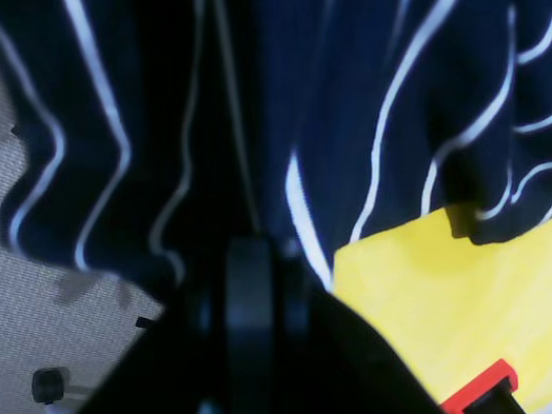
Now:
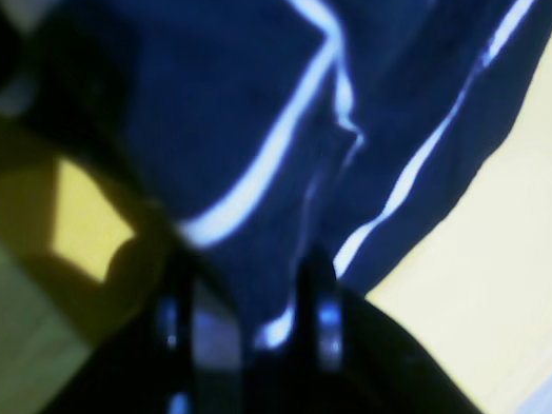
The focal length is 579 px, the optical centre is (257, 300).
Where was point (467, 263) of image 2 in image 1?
out of view
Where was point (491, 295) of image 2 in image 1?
out of view
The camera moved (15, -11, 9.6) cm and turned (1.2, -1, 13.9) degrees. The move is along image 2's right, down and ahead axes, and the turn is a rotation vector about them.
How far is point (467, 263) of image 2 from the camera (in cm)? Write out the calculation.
In image 1: out of view, so can't triangulate
Estimated depth ≈ 17.7 cm
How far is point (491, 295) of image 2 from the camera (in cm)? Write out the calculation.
In image 1: out of view, so can't triangulate
Estimated depth ≈ 19.5 cm
